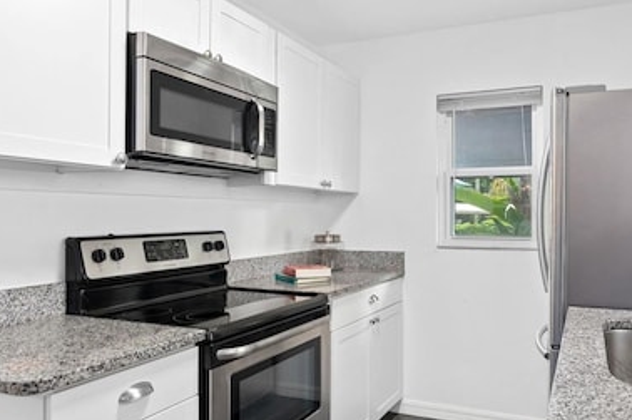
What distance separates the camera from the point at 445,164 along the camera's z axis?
3.20 m

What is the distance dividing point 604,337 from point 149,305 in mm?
1707

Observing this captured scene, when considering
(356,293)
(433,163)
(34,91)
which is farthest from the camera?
(433,163)

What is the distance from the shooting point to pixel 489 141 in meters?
3.09

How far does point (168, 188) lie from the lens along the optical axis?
7.92 feet

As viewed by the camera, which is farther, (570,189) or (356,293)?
(356,293)

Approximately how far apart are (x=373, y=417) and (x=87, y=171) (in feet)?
6.23

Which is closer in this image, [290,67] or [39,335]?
[39,335]

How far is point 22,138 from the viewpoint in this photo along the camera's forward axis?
62.1 inches

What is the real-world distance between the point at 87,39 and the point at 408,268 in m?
2.22

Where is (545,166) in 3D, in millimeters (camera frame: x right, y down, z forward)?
(1062, -200, 2171)

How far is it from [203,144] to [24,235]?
2.17 feet

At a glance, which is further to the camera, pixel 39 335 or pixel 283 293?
pixel 283 293

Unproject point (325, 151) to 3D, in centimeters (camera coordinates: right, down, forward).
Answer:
(7, -35, 300)

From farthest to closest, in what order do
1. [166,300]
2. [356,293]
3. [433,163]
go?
[433,163]
[356,293]
[166,300]

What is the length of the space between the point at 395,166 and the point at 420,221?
1.35 feet

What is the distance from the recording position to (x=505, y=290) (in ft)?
9.56

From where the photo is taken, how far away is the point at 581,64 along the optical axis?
107 inches

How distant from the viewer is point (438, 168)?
3180mm

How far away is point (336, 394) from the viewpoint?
7.97 feet

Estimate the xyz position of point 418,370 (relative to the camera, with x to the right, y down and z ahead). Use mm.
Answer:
(678, 1039, 3183)

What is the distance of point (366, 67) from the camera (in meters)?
3.43

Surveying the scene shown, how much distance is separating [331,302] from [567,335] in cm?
120
